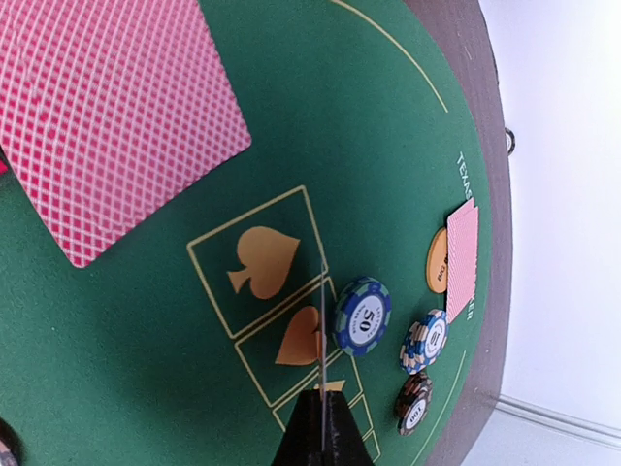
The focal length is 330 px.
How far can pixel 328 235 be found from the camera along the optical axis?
0.493 feet

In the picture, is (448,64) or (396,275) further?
(448,64)

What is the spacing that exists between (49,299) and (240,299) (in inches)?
2.77

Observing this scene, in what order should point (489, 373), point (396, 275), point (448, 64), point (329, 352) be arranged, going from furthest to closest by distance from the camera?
point (489, 373) > point (448, 64) > point (396, 275) > point (329, 352)

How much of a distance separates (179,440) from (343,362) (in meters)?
0.095

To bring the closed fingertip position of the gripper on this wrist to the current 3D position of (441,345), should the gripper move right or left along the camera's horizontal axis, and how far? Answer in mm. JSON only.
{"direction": "right", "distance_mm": 89}

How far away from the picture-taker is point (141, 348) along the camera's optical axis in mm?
97

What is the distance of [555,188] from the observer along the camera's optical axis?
33.9 cm

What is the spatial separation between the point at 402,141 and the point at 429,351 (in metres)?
0.138

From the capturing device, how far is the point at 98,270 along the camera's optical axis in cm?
8.6

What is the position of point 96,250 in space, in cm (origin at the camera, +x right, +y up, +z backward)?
(-6.1, -0.6, -7.8)

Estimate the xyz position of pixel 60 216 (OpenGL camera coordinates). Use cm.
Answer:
(-6.8, 0.4, -6.9)

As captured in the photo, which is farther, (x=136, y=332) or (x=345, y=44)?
(x=345, y=44)

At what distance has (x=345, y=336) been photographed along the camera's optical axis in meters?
0.152

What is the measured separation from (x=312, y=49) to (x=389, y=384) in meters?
0.209

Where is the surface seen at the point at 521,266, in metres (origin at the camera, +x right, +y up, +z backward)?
(0.306, -0.053, -0.422)

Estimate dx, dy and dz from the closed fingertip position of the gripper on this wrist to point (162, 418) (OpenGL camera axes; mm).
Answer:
(-61, -18, -11)

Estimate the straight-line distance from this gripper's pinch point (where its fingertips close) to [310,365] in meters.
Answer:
0.062

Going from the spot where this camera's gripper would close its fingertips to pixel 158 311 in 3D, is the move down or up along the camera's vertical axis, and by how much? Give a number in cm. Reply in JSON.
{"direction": "up", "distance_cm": 2.7}

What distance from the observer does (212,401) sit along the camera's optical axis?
11.8 centimetres

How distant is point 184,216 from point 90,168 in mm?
37

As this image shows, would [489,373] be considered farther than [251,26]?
Yes

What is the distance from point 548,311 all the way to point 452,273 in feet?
1.056

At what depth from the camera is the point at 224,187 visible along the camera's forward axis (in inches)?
4.47

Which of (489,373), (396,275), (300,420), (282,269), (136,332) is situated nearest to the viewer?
(300,420)

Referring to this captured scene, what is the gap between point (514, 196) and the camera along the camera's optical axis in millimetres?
387

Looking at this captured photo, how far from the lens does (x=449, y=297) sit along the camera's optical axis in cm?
24.4
